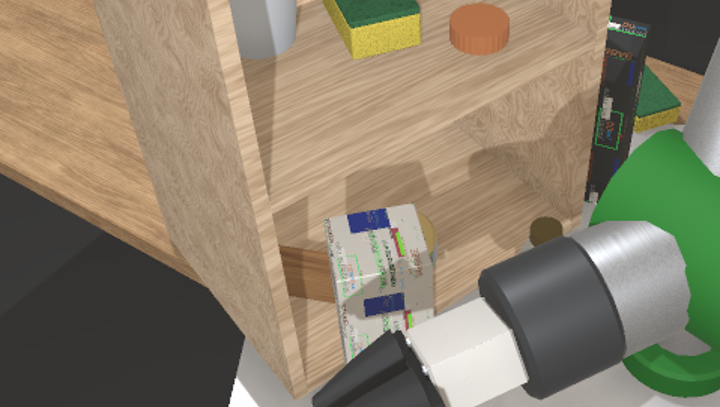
Query: Checking: how far is the surface at 651,287 from my camera right now (cm)? Tell me briefly.
Result: Estimated at 44.7cm.
Query: What depth does the camera see the block at 307,274 at (cm)? Tell me briefly.
Result: Close to 91.7cm.
Query: I want to know how far the surface at 328,212 is from the camera. Measure in cm. Tell me briefly.
Result: 102.8cm.
Query: Would the surface at 238,87 be farther from the viewpoint than the sponge at 370,6?
Result: No
